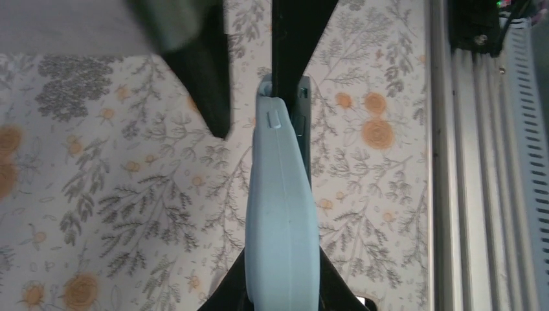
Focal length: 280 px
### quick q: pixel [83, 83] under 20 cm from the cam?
no

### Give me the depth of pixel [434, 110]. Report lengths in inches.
Roughly 13.7 in from the viewpoint.

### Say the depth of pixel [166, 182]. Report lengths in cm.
I'd say 28.4 cm.

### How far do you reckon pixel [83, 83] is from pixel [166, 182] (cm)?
The distance is about 15.1 cm.

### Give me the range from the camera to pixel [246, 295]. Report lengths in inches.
Pixel [246, 295] sits about 2.3 in away.

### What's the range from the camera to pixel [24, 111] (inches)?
11.5 in, roughly.

